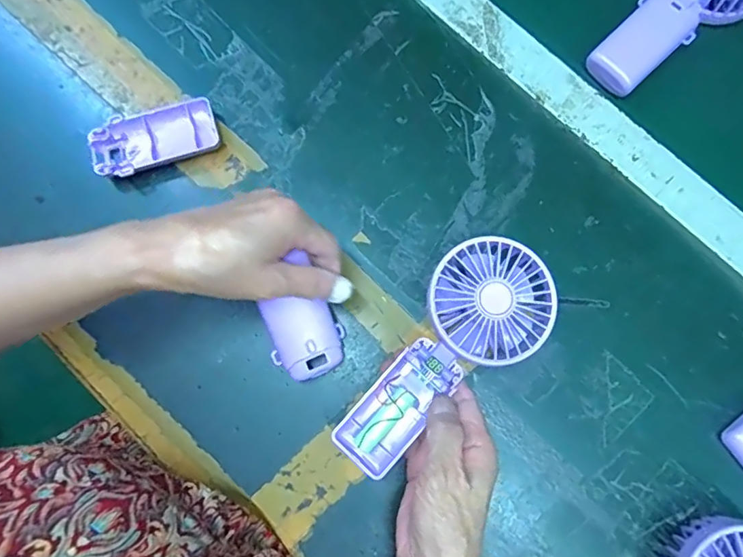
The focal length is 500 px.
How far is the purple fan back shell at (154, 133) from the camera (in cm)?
38.9
